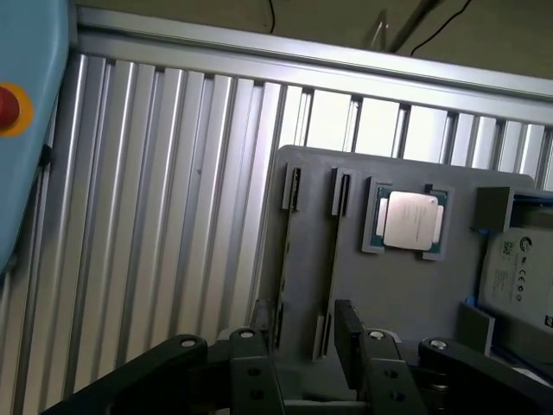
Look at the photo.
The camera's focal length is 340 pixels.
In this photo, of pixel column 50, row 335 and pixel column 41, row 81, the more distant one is pixel column 50, row 335.
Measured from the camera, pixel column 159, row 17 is 0.271 metres away.
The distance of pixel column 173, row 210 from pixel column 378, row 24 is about 1.104 metres.
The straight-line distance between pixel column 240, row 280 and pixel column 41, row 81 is 0.202 metres.
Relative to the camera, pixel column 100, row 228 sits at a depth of 0.277 metres.
